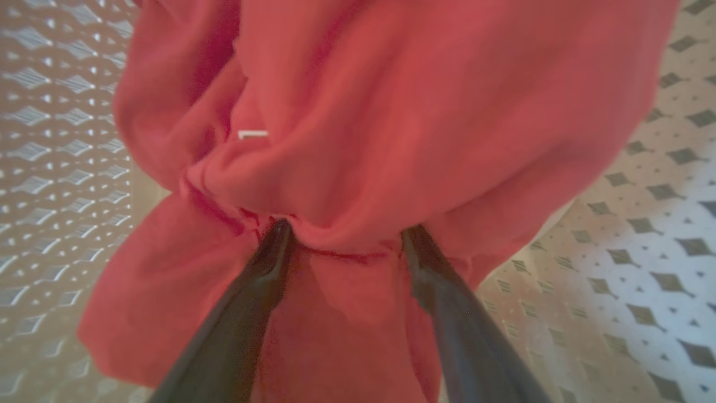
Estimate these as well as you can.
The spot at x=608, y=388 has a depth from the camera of 8 inches.
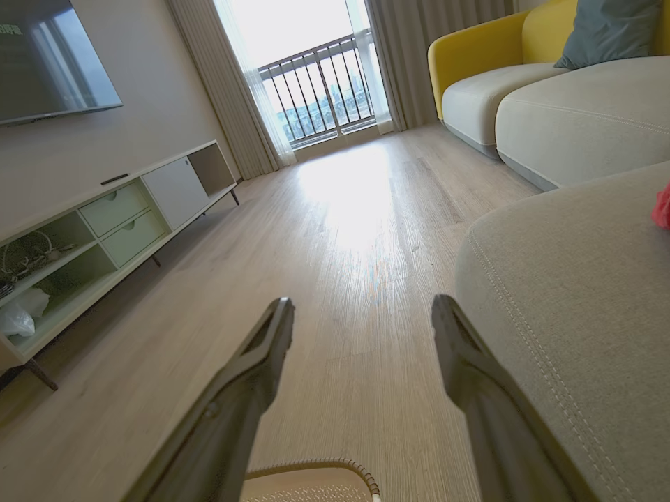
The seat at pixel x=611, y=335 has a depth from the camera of 9 inches.
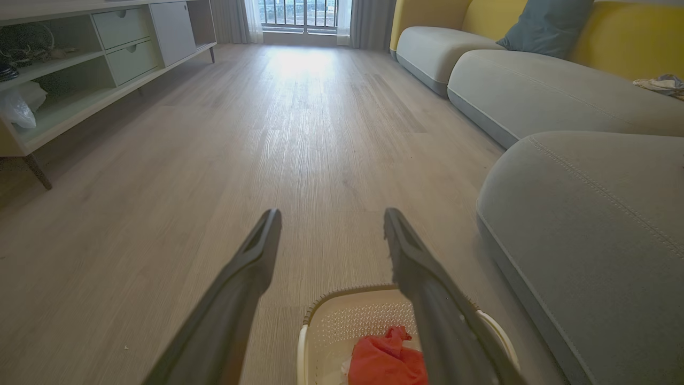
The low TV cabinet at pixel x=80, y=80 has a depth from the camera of 39 inches.
